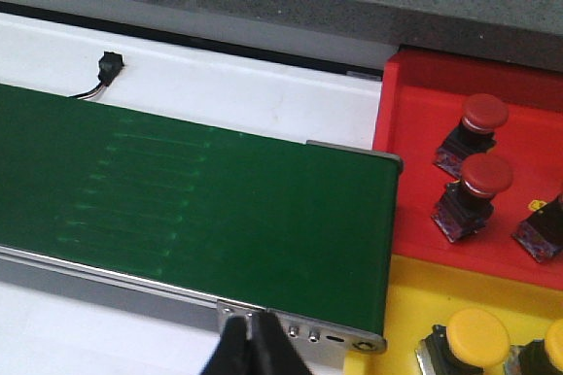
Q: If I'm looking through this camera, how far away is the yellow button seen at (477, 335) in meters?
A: It's about 0.296 meters away.
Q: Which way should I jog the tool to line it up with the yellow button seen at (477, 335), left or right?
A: Right, no doubt.
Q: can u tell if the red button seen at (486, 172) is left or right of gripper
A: right
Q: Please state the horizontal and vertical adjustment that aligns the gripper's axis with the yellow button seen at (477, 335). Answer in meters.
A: Move the gripper 0.136 meters right and 0.098 meters down.
